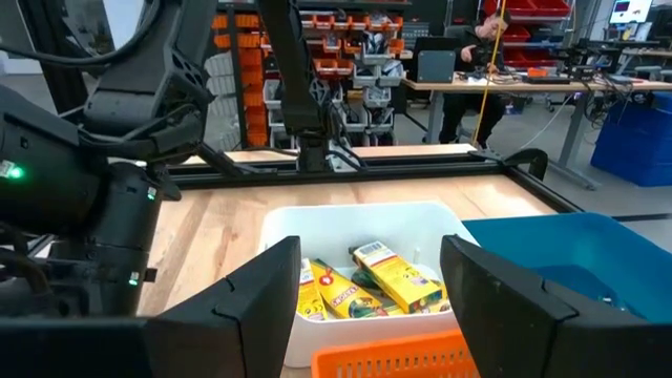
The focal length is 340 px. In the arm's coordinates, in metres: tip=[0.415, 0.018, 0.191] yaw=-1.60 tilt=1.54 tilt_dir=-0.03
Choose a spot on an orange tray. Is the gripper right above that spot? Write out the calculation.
Orange tray: pixel (427, 356)
Where the gripper would land: below the picture
Gap right in the picture ≈ 0.053 m
Gap up in the picture ≈ 0.088 m
Picture right, in the arm's axes = (cos(yaw), sin(yaw)) = (cos(-1.60), sin(-1.60)) = (-0.029, -1.000)
Picture up, in the arm's axes = (-sin(yaw), cos(yaw)) = (1.000, -0.029)
Move = gap right × picture right + gap up × picture up = 0.053 × (-0.029, -1.000) + 0.088 × (1.000, -0.029) = (0.086, -0.056) m
Goal = tip + move = (0.415, 0.018) + (0.086, -0.056) = (0.501, -0.038) m
Distance to move = √(0.086² + (-0.056)²) = 0.103 m
Lined up (within 0.02 m)? 0.103 ≥ 0.02, so no
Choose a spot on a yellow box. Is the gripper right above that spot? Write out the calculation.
Yellow box: pixel (410, 288)
Where the gripper would land: below the picture
Gap right in the picture ≈ 0.053 m
Gap up in the picture ≈ 0.156 m
Picture right, in the arm's axes = (cos(yaw), sin(yaw)) = (cos(-1.60), sin(-1.60)) = (-0.029, -1.000)
Picture up, in the arm's axes = (-sin(yaw), cos(yaw)) = (1.000, -0.029)
Move = gap right × picture right + gap up × picture up = 0.053 × (-0.029, -1.000) + 0.156 × (1.000, -0.029) = (0.154, -0.058) m
Goal = tip + move = (0.415, 0.018) + (0.154, -0.058) = (0.569, -0.040) m
Distance to move = √(0.154² + (-0.058)²) = 0.165 m
Lined up (within 0.02 m)? 0.165 ≥ 0.02, so no
